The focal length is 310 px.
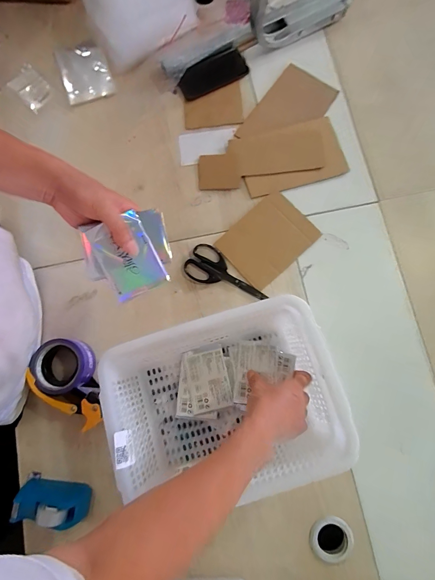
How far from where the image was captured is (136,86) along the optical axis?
27.86 inches

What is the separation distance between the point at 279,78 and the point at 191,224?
0.417 meters

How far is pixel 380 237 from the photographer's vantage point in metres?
0.639

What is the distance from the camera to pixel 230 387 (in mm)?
535

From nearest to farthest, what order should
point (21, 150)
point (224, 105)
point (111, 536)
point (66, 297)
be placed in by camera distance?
point (111, 536) → point (21, 150) → point (66, 297) → point (224, 105)

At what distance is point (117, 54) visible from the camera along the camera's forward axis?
71.0 cm

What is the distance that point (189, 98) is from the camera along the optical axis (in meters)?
0.706

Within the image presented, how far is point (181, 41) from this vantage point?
2.272ft

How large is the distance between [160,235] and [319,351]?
11.72 inches

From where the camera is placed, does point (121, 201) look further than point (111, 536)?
Yes

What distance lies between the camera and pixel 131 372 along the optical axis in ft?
1.727

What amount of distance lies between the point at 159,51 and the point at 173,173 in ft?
0.953

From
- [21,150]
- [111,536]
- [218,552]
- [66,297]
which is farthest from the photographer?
[66,297]

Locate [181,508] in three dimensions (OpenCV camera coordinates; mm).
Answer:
(-36, 220, 308)

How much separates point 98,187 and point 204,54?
51.6 centimetres

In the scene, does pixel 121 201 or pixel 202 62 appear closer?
pixel 121 201

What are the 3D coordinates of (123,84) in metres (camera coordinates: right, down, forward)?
(-0.218, -0.477, 0.709)

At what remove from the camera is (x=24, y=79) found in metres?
0.717

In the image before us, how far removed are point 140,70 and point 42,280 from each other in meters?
0.526

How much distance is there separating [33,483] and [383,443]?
25.08 inches

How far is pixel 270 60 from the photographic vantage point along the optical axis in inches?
28.28

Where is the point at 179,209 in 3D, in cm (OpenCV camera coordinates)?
(-8.1, -17.2, 65.4)
